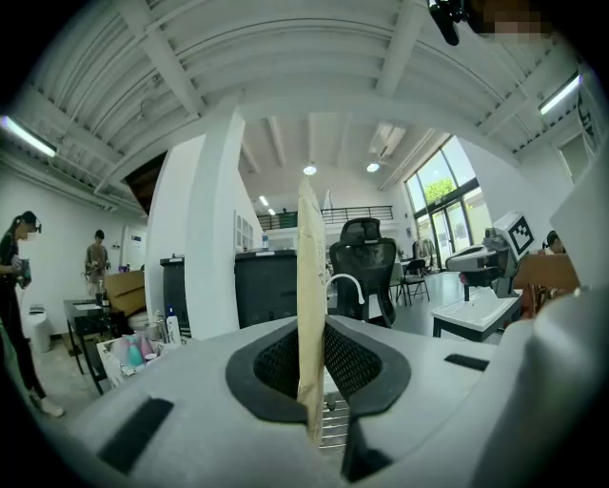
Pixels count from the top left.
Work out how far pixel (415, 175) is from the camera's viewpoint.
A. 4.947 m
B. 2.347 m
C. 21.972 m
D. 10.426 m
A.
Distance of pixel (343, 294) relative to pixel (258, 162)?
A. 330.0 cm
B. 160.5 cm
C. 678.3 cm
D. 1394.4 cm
C.
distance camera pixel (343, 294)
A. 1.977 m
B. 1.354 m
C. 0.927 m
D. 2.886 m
C.
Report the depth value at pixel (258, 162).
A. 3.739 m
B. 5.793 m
B.
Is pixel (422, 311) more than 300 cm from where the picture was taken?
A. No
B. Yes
A.
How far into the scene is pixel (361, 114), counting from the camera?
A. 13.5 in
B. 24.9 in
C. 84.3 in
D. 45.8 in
D.
